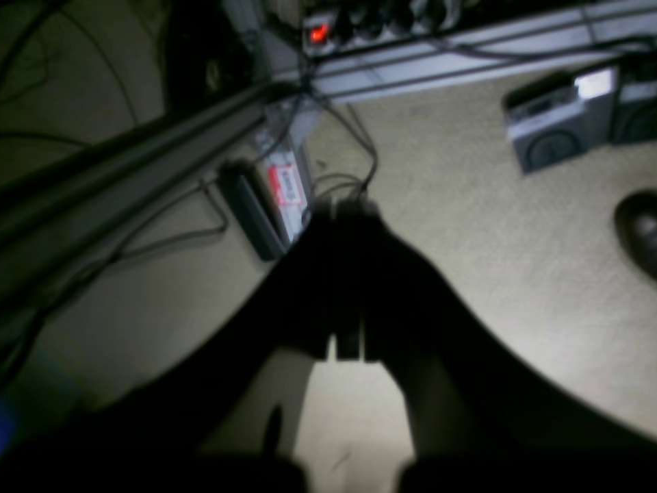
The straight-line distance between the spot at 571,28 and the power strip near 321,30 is 318 millimetres.
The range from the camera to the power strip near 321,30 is 507 millimetres.
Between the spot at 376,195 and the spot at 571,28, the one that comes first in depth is the spot at 571,28.
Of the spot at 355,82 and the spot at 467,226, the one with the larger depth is the spot at 467,226.
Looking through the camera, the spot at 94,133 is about 757 millimetres away.
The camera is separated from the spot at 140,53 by 647 millimetres.
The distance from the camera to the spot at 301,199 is 687 millimetres.
